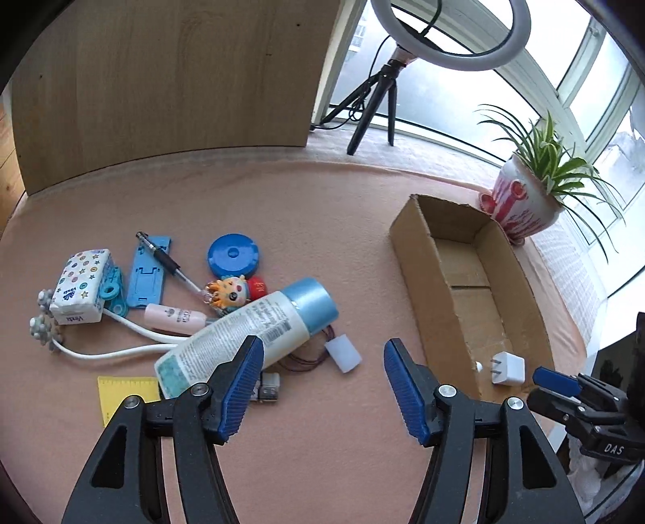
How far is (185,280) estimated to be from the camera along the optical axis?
19.8 centimetres

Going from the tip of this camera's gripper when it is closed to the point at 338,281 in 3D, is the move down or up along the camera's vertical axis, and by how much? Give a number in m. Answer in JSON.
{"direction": "up", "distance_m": 0.028}

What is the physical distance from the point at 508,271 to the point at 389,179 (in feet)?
0.77

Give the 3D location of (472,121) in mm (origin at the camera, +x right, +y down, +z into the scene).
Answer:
(465, -478, 561)

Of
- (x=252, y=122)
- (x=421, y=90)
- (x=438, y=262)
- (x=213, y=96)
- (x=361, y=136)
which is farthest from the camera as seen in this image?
(x=421, y=90)

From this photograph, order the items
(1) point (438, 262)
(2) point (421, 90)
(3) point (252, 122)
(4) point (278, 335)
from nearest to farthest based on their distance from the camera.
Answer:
(4) point (278, 335) < (1) point (438, 262) < (3) point (252, 122) < (2) point (421, 90)

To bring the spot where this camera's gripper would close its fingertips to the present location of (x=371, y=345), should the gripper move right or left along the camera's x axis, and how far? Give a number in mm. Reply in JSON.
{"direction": "right", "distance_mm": 44}

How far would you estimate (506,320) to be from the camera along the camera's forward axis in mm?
273

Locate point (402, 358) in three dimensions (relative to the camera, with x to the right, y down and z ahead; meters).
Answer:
(0.034, 0.036, 0.098)

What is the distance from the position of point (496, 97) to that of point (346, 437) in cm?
92.1

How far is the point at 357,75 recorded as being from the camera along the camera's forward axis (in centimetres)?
37.4

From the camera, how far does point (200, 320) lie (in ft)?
0.59

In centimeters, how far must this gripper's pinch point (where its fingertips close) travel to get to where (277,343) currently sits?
4.3

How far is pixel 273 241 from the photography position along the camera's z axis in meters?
0.25

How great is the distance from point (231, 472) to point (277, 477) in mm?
35

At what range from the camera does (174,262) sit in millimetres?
198

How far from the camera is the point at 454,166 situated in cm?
51.6

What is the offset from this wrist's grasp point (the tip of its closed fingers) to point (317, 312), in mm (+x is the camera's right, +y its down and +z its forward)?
(-5, -8, 45)

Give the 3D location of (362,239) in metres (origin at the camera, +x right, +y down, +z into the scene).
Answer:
(0.044, -0.041, 0.283)

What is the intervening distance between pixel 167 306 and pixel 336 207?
0.725 feet

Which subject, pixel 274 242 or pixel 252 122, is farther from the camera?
pixel 252 122

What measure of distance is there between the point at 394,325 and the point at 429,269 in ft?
0.21

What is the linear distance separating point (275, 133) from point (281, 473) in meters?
0.40

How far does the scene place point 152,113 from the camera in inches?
8.48

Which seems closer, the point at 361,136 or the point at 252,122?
the point at 252,122

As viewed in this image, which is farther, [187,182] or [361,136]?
[361,136]

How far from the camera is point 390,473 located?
0.16 meters
